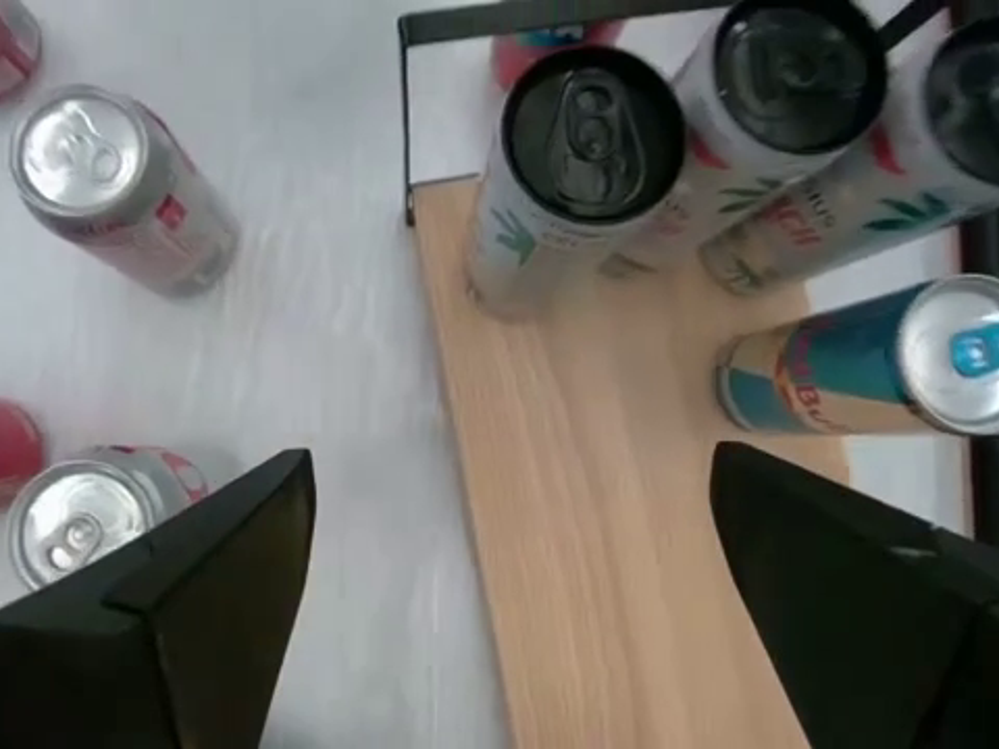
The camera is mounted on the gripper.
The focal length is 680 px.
- If every pixel's x is replaced by image width minus x, does the blue-and-silver can near (x=929, y=360) then sit to the right or left of the black-topped can near (x=585, y=159)?
- left
- If a tracker's offset is estimated x minus true x (rightward positive), and it put the estimate on the black-topped can near (x=585, y=159) when the truth was the blue-and-silver can near (x=929, y=360), is the offset positive or negative?
- negative
